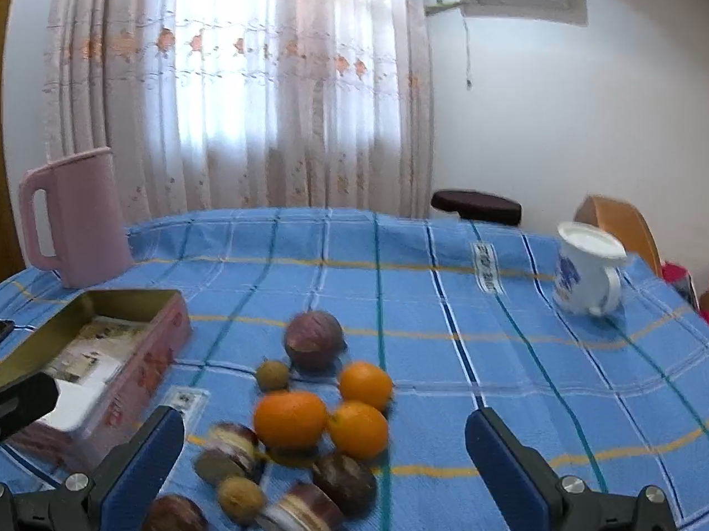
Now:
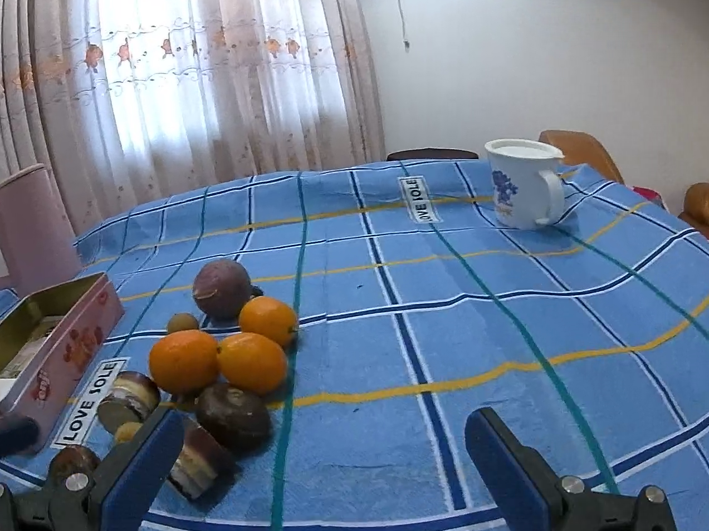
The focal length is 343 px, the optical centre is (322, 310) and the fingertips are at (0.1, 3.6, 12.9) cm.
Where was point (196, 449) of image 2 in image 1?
[318, 514]
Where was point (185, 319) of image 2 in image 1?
[278, 367]
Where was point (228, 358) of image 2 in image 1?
[344, 428]
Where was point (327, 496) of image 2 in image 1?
out of view
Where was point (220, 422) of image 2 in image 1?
[343, 492]
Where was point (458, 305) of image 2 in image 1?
[529, 395]
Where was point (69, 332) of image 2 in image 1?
[145, 355]
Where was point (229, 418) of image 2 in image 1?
[351, 489]
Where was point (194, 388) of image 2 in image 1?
[298, 447]
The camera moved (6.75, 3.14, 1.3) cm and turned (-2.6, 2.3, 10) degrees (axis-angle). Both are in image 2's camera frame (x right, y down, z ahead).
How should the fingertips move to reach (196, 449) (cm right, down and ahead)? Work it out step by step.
Same point in image 1: (318, 514)
Lens distortion: too large to triangulate
Depth by eye ≈ 13.5 cm
Right of the camera ≈ -5.5 cm
Down from the camera ≈ 6.1 cm
Offset = (right, down, depth) - fingertips = (-5.5, 6.1, 13.5) - (0.1, 3.6, 12.9) = (-5.6, 2.5, 0.6) cm
Would closing now pinch that exact spot? no
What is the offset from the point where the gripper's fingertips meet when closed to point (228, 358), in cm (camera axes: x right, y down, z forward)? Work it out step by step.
Same point in image 1: (344, 428)
Lens distortion: small
Corrected for the turn = (344, 428) rotated by (2.6, -2.3, -10) degrees = (349, 406)
Parallax in x = 349 - 228 = 121 px
Pixels from centre = 349 - 322 = 27 px
Depth = (focal length · move right - pixels from centre · move ahead) / parallax = (343 · 6.75 - 27 · 1.3) / 121 = (2315.25 - 35.1) / 121 = 2280.15 / 121 = 18.8 cm
Right of the camera ≈ -5.3 cm
Down from the camera ≈ 2.7 cm
Offset = (right, down, depth) - fingertips = (-5.3, 2.7, 18.8) - (0.1, 3.6, 12.9) = (-5.4, -0.9, 5.9) cm
Would closing now pinch that exact spot? no
